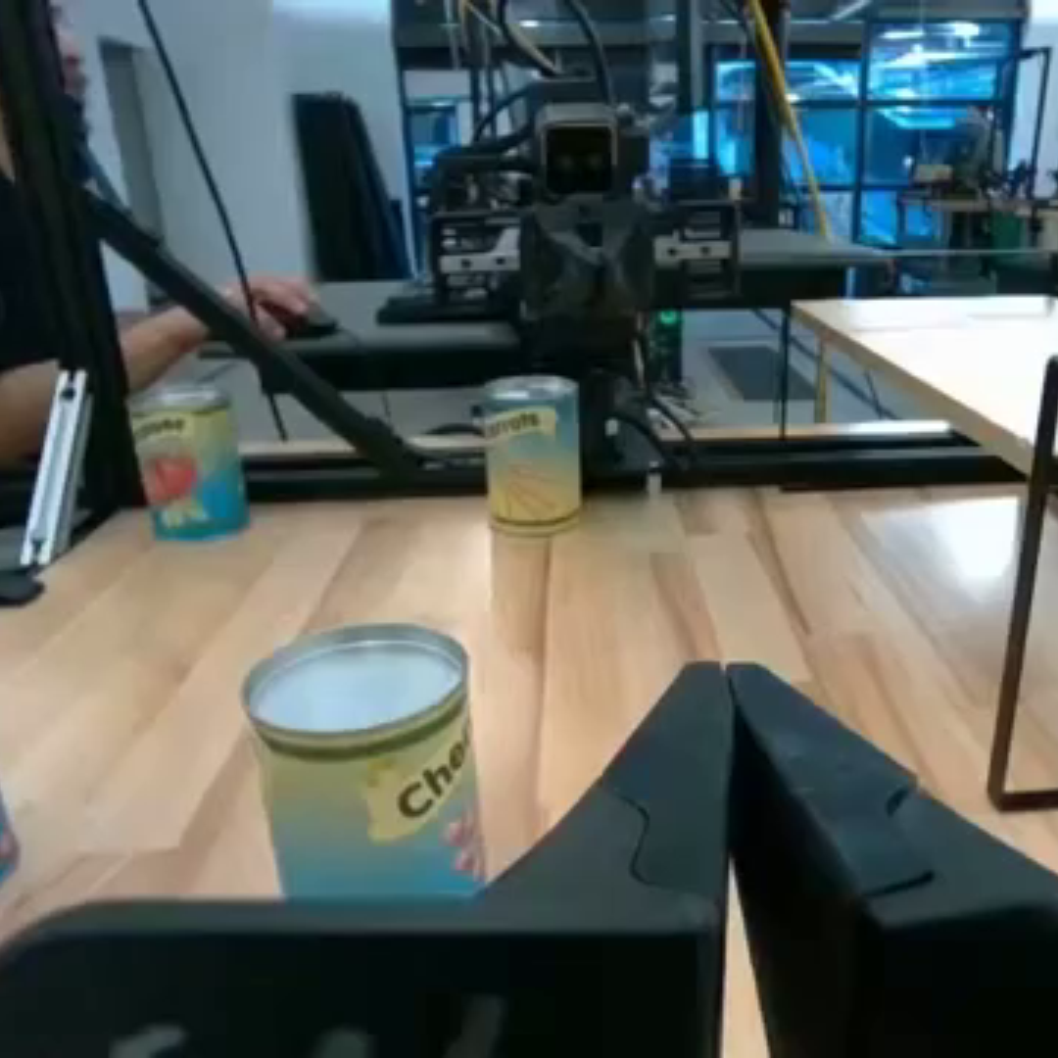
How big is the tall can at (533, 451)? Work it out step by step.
Actual size ≈ 10.8 cm
Edges: (533, 377), (533, 533)
Size in pixels = 533 − 377 = 156 px
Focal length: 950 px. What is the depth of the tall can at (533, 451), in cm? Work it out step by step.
Depth = focal length × actual size / size in pixels = 950 × 10.8 / 156 = 65.8 cm
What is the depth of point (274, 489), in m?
0.740
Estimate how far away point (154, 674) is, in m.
0.490
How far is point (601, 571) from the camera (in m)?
0.603
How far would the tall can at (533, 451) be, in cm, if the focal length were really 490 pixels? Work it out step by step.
Depth = focal length × actual size / size in pixels = 490 × 10.8 / 156 = 33.9 cm
